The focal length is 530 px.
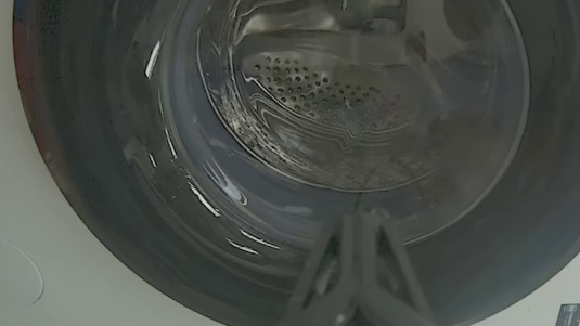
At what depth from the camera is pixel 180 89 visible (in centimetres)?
49.1

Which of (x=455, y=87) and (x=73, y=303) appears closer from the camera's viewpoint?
(x=455, y=87)

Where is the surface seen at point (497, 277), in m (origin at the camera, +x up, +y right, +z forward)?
(-0.108, 0.191, 0.470)

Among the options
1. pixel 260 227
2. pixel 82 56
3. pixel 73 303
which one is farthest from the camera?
pixel 73 303

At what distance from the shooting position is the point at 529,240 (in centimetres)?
45.2

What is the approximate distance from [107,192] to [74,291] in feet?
0.650

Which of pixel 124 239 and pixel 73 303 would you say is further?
pixel 73 303

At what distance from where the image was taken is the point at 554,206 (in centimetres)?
43.4

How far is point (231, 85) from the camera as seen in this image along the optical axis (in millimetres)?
510

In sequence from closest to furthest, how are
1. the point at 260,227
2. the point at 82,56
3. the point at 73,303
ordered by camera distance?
the point at 82,56 → the point at 260,227 → the point at 73,303

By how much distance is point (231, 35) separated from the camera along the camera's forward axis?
48.3 cm

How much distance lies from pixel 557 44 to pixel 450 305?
259 millimetres

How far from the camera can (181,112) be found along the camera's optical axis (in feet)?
1.630

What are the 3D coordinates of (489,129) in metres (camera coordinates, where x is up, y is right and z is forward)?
(0.030, 0.172, 0.445)

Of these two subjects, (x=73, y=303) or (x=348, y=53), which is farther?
(x=73, y=303)

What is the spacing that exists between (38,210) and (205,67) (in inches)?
8.93

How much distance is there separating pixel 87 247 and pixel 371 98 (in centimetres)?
33.0

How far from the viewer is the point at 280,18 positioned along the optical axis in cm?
47.2

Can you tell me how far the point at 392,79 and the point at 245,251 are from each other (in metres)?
0.213

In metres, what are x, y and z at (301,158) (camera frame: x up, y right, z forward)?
(0.004, 0.012, 0.544)

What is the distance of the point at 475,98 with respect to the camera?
0.443m

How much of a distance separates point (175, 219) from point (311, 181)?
0.140 m

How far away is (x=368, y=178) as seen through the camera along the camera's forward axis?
52.9 centimetres
